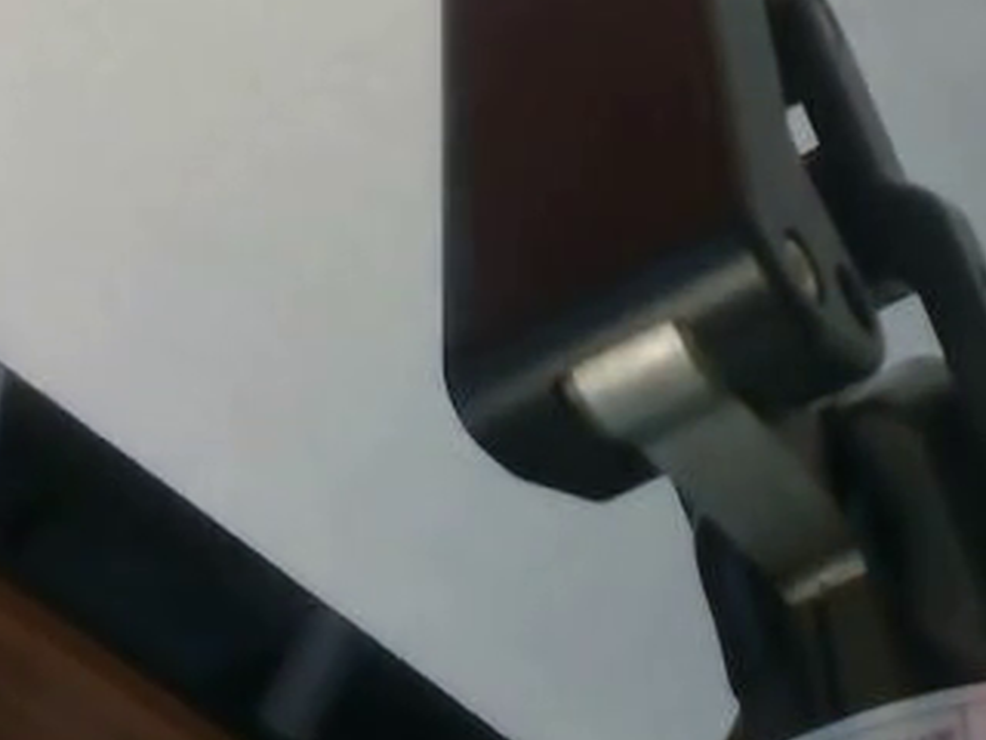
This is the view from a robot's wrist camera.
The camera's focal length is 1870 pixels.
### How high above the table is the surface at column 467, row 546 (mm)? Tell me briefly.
The surface at column 467, row 546 is 0 mm above the table.

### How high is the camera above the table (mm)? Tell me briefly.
The lens's height over the table is 289 mm.

